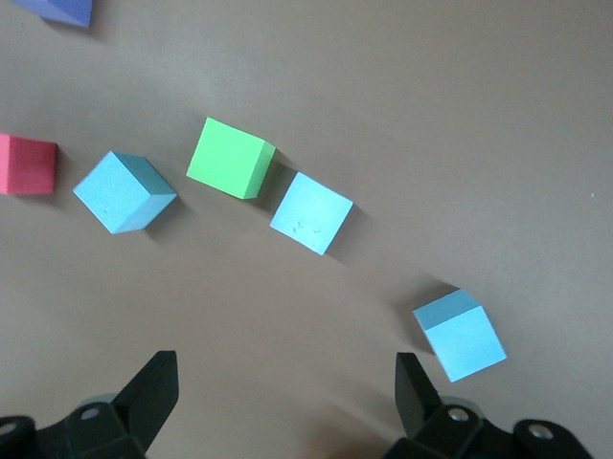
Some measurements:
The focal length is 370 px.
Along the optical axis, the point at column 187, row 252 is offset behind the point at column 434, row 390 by 31 centimeters.
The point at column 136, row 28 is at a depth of 41 centimeters.
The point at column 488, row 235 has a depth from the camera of 41 centimeters.
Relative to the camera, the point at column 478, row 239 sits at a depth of 41 centimeters.
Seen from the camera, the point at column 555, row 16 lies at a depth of 37 centimeters.
